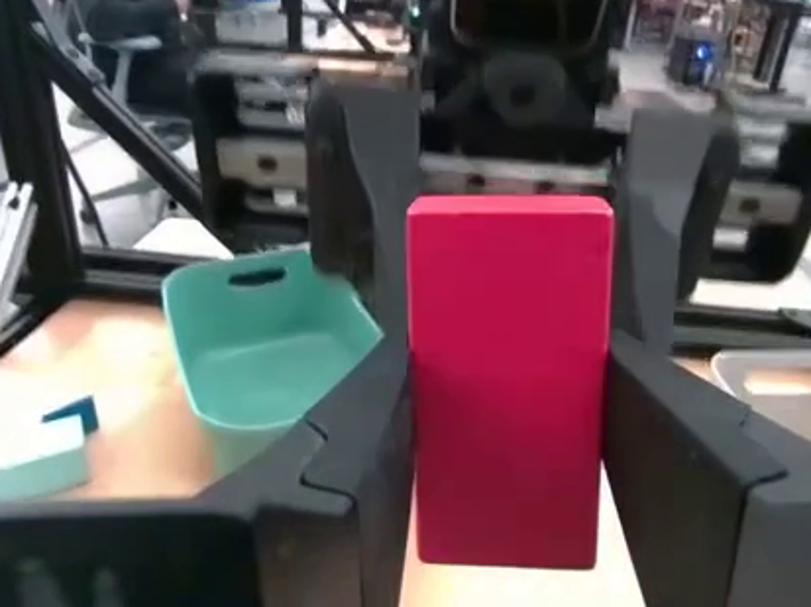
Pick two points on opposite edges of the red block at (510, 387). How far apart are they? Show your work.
Physical size ~ 5.6 cm
Edges: (510, 197), (510, 564)
Size in pixels = 564 - 197 = 367 px
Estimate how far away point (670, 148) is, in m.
0.16
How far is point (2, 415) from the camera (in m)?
0.43
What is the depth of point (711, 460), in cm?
6.6
